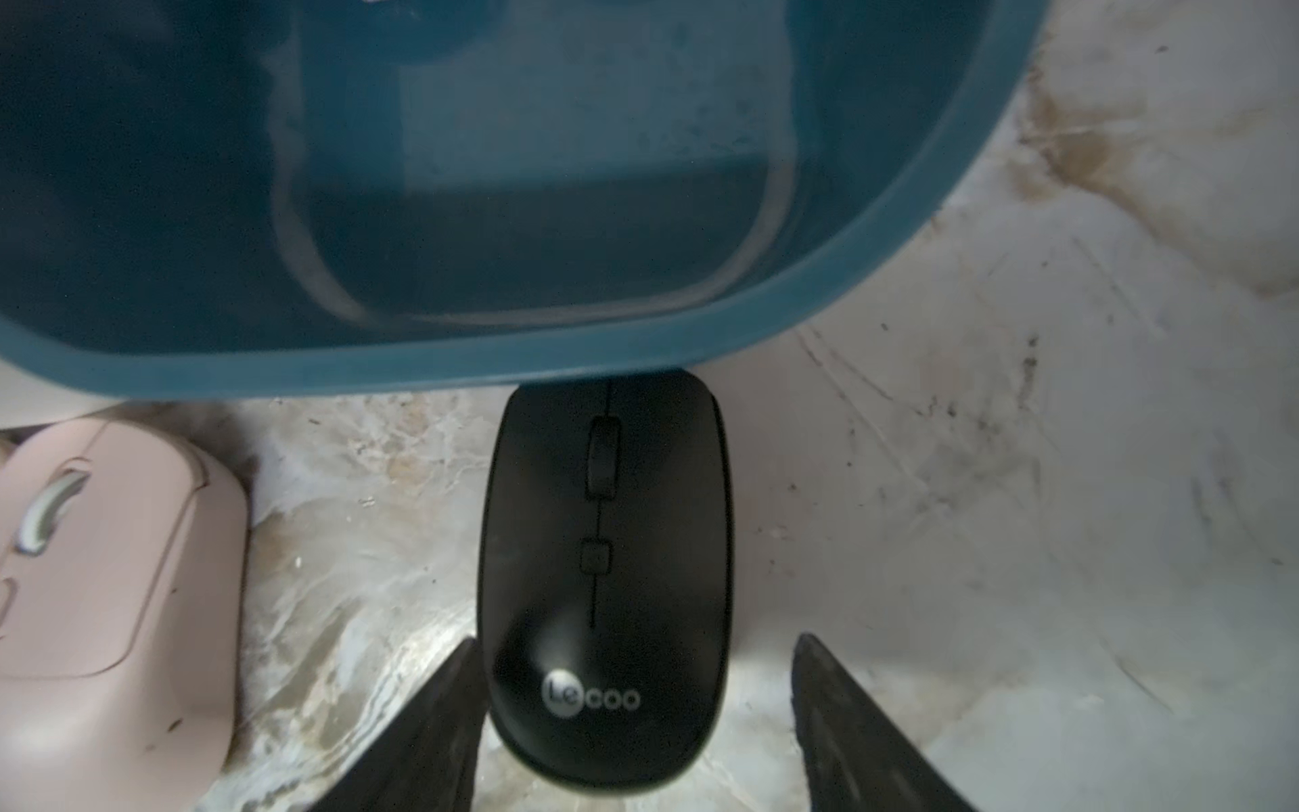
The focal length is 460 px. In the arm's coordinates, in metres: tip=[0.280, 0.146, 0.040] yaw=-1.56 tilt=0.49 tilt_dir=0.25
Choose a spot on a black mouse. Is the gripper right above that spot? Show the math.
Black mouse: pixel (604, 562)
Where the gripper would land: (642, 664)
Gap right in the image ≈ -0.008 m
Gap up in the image ≈ 0.020 m
Image right, in the arm's axes = (cos(yaw), sin(yaw)) = (cos(-1.56), sin(-1.56)) = (0.011, -1.000)
Image up, in the arm's axes = (-sin(yaw), cos(yaw)) = (1.000, 0.011)
Move = gap right × image right + gap up × image up = -0.008 × (0.011, -1.000) + 0.020 × (1.000, 0.011) = (0.020, 0.008) m
Goal = tip + move = (0.280, 0.146) + (0.020, 0.008) = (0.300, 0.154) m
Length of the move = √(0.020² + 0.008²) = 0.022 m
Lined up (within 0.02 m)? 0.022 ≥ 0.02, so no
